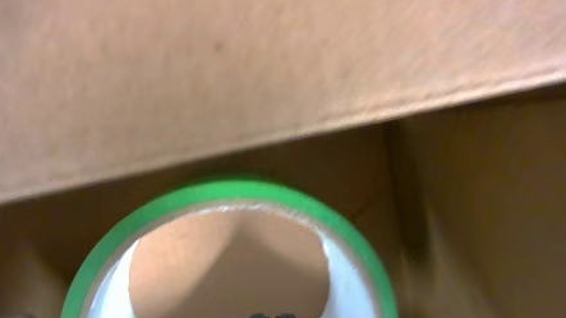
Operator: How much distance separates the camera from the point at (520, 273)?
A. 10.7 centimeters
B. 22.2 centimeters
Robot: A.
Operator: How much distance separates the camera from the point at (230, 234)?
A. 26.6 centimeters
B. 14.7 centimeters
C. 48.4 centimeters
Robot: B.
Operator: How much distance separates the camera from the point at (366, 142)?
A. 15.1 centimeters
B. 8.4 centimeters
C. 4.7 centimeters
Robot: A.
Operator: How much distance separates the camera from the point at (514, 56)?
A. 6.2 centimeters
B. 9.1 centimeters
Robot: A.
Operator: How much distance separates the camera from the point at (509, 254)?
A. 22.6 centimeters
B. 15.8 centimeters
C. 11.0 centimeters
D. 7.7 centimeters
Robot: C.
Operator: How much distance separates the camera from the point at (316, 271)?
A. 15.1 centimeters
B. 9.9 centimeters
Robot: A.
